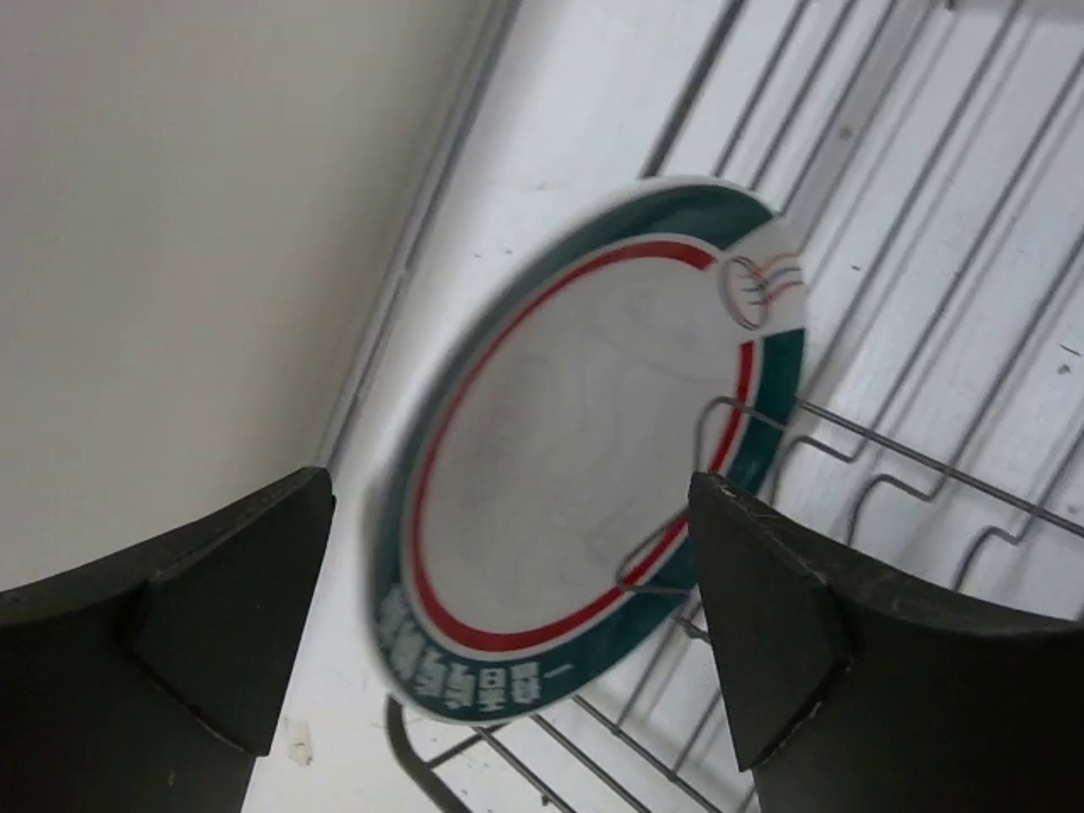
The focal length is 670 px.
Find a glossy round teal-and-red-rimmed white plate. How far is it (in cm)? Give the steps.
Location: (544, 458)
Endpoints: (432, 715), (730, 187)
Apparent span = sqrt((730 - 432)^2 + (715 - 187)^2) = 606 px
Real span ≈ 18.2 cm
Depth = focal length * real span / apparent span = 670 * 18.2 / 606 = 20.1 cm
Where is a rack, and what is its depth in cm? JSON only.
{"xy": [908, 131], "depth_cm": 29.5}
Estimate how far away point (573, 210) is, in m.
0.378
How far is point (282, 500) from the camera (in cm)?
12.3
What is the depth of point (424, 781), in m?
0.378
